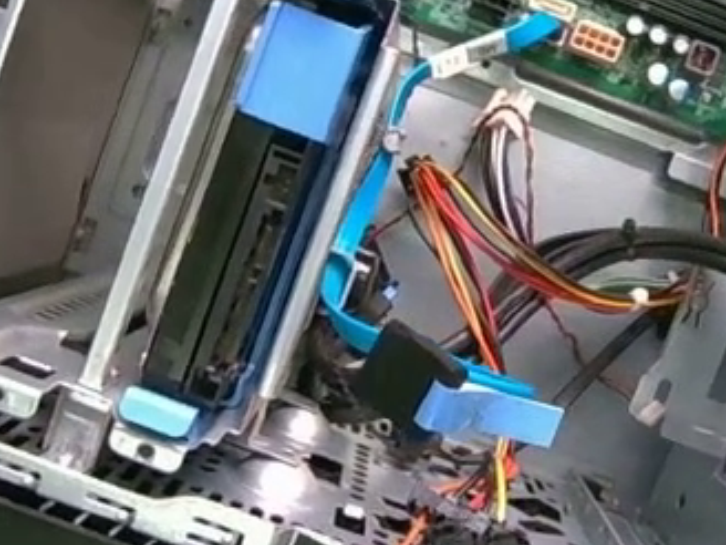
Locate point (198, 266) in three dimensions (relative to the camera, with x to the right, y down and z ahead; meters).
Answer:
(-0.038, -0.001, 0.204)

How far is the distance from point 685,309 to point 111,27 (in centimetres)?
22.0

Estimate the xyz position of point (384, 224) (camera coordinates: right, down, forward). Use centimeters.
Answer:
(0.9, -1.9, 34.6)

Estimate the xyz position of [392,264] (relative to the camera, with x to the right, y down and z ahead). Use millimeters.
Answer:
(12, -3, 350)

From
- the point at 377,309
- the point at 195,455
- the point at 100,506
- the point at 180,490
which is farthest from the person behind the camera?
the point at 377,309

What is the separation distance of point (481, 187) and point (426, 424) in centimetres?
21.2

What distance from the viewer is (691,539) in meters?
0.303

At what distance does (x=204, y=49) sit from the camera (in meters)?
0.197

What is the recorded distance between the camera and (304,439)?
0.964 feet

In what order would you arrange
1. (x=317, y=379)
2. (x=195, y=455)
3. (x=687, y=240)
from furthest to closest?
(x=317, y=379)
(x=687, y=240)
(x=195, y=455)

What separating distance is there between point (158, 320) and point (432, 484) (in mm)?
131

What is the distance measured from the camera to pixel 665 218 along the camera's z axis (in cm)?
34.4

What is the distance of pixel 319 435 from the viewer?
0.300m

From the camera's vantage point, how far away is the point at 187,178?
8.08 inches

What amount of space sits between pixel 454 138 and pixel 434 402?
215mm

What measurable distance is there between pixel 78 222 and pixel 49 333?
11.1 cm

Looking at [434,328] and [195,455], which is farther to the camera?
[434,328]

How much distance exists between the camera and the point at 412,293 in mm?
351

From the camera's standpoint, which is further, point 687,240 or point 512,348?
point 512,348

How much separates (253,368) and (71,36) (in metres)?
0.135

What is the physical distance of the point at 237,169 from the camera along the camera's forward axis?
0.201 m

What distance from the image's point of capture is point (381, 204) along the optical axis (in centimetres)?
34.5

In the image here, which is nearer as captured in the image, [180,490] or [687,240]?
[180,490]
